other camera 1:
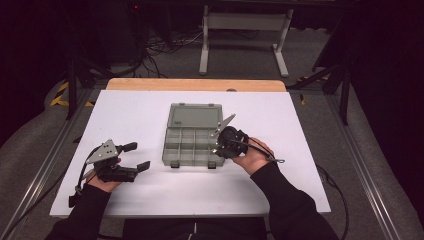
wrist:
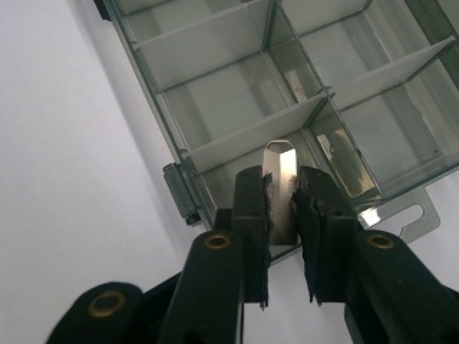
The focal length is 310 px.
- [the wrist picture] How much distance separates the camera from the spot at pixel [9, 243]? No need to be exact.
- 154 mm
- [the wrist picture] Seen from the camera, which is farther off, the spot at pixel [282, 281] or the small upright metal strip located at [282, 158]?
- the spot at pixel [282, 281]
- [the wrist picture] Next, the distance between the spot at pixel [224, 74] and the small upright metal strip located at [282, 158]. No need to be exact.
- 89 mm
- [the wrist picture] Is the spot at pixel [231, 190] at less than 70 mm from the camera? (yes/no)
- no
